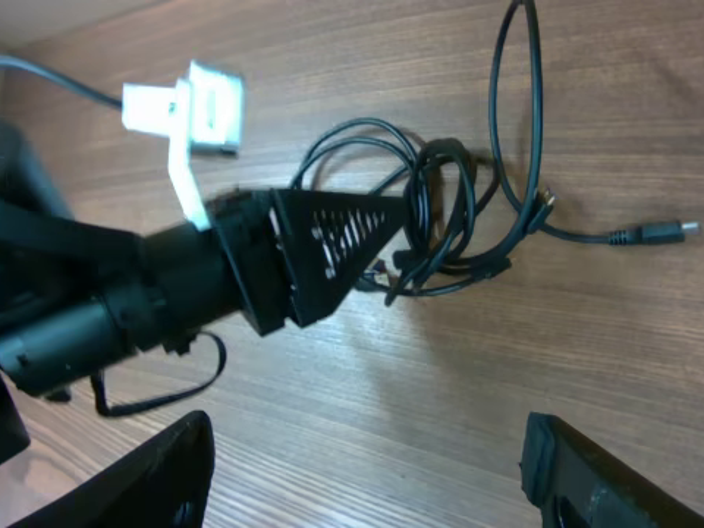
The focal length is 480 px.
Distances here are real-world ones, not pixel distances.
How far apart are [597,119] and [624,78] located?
0.03 metres

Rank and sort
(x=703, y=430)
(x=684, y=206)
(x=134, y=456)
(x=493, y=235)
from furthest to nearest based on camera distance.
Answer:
(x=493, y=235)
(x=684, y=206)
(x=703, y=430)
(x=134, y=456)

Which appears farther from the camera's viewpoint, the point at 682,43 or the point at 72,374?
the point at 682,43

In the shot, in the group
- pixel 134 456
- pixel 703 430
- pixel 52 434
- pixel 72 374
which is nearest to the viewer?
pixel 134 456

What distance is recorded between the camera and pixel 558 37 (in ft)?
1.17

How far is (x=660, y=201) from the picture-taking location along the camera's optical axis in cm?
30.2

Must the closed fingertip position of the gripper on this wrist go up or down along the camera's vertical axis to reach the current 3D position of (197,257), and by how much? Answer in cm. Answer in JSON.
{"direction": "up", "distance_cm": 3.8}

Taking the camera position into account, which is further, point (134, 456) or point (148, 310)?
point (148, 310)

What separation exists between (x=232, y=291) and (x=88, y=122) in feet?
1.94

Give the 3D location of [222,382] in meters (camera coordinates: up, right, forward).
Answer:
(-0.116, -0.127, 0.475)

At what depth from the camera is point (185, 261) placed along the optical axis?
0.729ft

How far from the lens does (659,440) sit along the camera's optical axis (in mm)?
282

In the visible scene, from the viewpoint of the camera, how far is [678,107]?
30.6 centimetres

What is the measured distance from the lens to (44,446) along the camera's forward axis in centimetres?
61.3

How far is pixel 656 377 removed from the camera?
0.29 m

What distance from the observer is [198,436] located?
0.288ft

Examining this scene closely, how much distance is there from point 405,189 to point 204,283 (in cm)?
21.6

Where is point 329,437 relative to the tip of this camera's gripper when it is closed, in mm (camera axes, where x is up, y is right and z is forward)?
(-112, -23, 308)

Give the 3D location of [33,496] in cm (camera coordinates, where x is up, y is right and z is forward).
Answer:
(-29.0, -39.7, 60.9)

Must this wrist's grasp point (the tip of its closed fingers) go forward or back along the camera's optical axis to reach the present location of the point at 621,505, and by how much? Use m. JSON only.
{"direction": "back", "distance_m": 0.034}

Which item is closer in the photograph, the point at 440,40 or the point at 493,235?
the point at 493,235

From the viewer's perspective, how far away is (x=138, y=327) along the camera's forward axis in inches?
8.56

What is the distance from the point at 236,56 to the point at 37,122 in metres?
0.43

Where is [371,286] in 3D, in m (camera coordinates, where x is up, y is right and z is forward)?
(-0.019, 0.017, 0.398)

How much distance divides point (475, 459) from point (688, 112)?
0.28 m

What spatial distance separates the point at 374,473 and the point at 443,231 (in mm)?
200

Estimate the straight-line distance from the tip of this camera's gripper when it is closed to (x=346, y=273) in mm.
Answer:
145
